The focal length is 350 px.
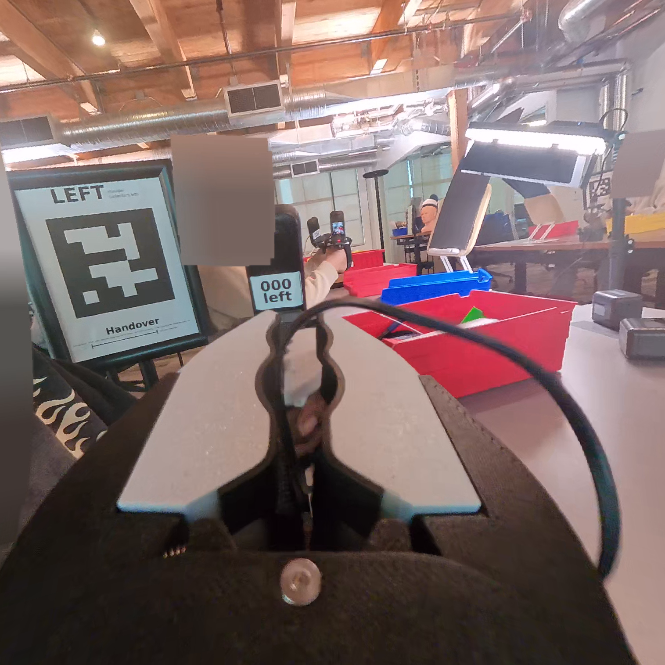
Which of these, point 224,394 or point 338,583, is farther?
point 224,394

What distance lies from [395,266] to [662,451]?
4.364ft

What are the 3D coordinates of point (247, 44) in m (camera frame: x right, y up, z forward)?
(-1.012, 3.329, 4.089)

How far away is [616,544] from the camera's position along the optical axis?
0.209 m

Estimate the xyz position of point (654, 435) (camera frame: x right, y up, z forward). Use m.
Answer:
(0.321, -0.105, 0.389)

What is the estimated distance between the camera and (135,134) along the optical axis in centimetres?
401.7

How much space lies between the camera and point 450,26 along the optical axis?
3.866 m

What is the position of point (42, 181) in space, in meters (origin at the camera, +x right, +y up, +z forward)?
(-0.424, 0.220, 0.481)

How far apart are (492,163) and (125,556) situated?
101.9cm

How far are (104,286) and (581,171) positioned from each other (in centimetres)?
95.8

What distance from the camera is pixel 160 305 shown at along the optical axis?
1.878 feet

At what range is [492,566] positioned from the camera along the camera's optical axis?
5.8 cm

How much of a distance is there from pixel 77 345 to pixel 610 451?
0.695 meters

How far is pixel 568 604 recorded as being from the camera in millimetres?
54

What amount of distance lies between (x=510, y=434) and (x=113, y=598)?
44.3 cm

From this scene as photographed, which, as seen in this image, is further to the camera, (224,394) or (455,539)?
(224,394)

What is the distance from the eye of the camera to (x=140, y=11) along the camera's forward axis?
289.2 cm

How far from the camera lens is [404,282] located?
121.4 centimetres

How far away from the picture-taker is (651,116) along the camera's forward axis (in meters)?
4.579

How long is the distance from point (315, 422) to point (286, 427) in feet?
0.084
